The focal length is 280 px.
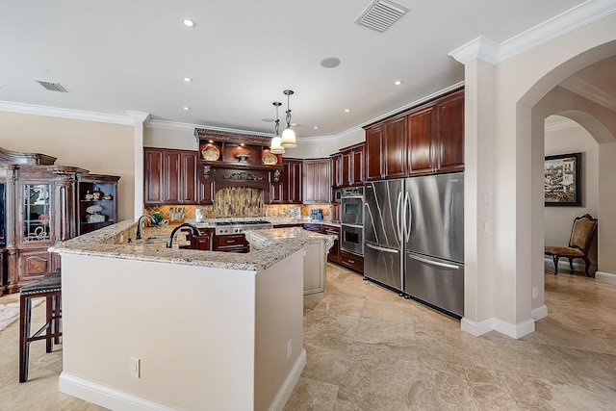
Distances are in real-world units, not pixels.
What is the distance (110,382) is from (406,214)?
3409 mm

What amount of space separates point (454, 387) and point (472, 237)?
1.42 m

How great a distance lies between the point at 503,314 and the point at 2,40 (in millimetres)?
5682

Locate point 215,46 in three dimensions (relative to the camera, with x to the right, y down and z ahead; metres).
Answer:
(-0.94, -1.61, 2.82)

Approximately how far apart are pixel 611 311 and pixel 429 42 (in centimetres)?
388

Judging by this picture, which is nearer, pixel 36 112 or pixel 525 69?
pixel 525 69

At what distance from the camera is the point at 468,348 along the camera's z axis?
2.58 m

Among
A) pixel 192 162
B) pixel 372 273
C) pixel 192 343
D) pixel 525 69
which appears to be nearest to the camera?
pixel 192 343

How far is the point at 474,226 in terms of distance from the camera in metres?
2.84

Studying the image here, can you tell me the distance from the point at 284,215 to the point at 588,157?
20.0 feet

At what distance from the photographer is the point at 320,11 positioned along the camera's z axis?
7.50ft

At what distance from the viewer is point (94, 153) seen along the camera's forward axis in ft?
16.2

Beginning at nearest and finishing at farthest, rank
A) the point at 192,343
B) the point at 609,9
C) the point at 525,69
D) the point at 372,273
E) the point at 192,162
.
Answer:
the point at 192,343 → the point at 609,9 → the point at 525,69 → the point at 372,273 → the point at 192,162

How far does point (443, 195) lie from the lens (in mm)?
3232

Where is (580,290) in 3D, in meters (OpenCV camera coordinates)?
(4.08, 1.27, 4.17)

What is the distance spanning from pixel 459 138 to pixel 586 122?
2.75 meters

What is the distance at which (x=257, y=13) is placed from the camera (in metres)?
2.33

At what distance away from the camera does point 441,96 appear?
10.7 ft

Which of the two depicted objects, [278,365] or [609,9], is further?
[609,9]

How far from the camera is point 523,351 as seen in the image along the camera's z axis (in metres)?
2.53

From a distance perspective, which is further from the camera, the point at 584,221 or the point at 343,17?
the point at 584,221

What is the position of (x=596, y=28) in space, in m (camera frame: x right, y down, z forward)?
(2.32, -1.42, 2.24)

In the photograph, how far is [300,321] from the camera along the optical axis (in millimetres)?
2213
